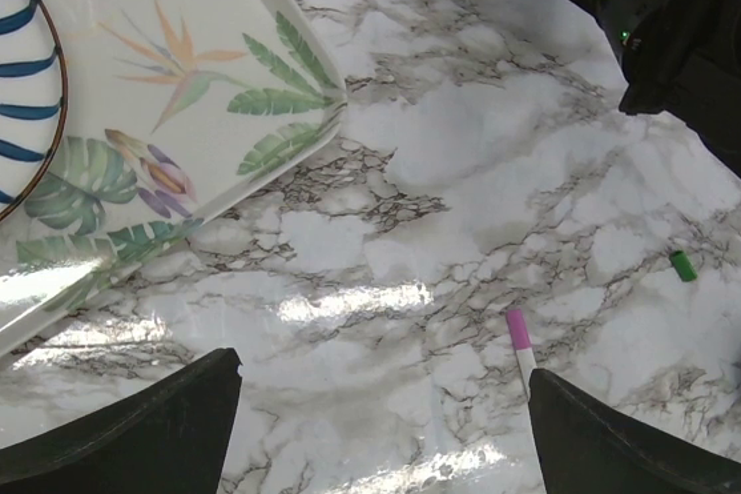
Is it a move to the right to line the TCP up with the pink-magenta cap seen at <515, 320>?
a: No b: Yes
b
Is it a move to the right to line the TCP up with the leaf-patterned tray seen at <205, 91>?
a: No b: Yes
a
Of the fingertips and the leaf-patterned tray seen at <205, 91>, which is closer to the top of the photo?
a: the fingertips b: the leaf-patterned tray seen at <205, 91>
b
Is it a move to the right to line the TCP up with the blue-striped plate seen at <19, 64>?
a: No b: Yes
a
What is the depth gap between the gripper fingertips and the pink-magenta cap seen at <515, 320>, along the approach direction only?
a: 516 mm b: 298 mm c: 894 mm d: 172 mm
d
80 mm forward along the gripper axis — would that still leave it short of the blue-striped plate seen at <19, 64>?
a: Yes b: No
a
